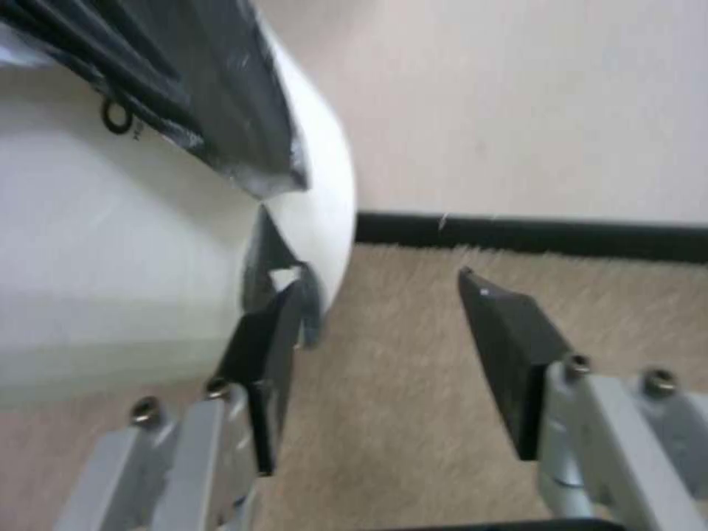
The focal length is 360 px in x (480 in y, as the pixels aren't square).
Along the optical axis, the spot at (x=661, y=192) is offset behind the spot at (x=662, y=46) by 105 millimetres.
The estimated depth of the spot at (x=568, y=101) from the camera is 466 millimetres.
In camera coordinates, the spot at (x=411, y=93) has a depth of 505 millimetres.
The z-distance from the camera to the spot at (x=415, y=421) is 490 millimetres.
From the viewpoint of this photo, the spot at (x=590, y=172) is 520 millimetres away.
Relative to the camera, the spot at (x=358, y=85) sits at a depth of 512 millimetres.
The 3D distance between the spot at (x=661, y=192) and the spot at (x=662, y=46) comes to 176 millimetres.
